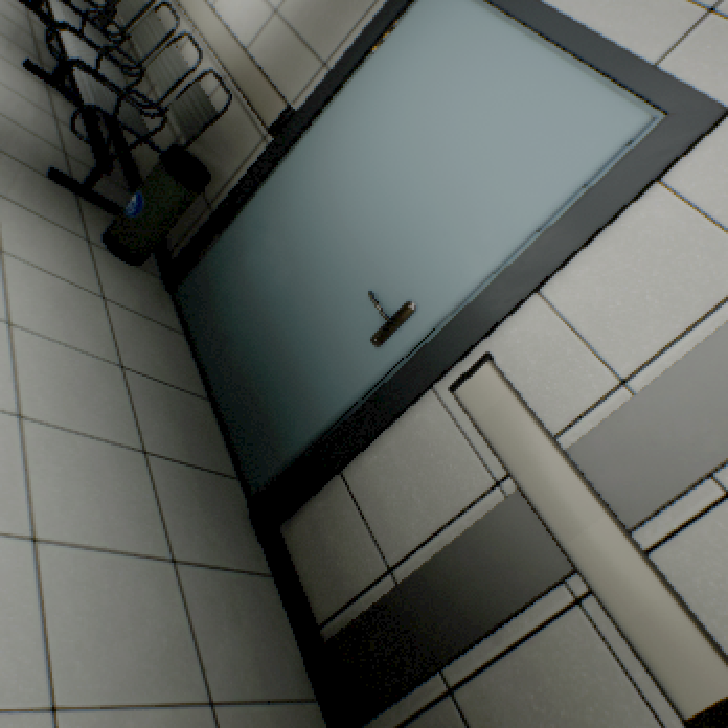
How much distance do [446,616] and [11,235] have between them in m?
2.46

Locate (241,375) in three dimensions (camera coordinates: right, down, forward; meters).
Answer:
(-0.58, 0.06, 3.11)

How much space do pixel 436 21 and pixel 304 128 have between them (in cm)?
80

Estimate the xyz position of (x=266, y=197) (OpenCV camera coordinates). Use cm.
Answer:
(-51, -85, 348)

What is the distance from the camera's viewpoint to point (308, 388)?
111 inches

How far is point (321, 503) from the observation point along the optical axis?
2573 millimetres

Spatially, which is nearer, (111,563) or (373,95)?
(111,563)

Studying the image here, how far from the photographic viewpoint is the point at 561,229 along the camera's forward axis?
7.57 ft

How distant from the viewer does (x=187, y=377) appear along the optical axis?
3.21m

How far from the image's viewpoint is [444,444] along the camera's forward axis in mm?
2326

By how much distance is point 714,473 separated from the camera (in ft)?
5.89

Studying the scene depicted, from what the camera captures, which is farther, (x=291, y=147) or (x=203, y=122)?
(x=203, y=122)

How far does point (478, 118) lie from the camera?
274 centimetres

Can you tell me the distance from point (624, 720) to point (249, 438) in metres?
1.79

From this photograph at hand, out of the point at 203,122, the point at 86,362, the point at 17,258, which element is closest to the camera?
the point at 86,362

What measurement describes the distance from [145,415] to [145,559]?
2.48ft

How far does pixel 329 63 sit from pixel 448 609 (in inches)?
110

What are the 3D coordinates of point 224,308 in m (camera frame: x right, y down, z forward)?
(-0.71, -0.27, 3.38)

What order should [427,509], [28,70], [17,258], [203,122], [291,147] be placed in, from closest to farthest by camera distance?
1. [427,509]
2. [17,258]
3. [291,147]
4. [203,122]
5. [28,70]

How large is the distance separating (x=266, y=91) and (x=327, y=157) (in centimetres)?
80

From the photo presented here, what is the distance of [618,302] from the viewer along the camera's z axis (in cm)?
213

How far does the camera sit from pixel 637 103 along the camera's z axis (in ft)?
7.63

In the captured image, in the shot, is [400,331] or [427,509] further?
[400,331]
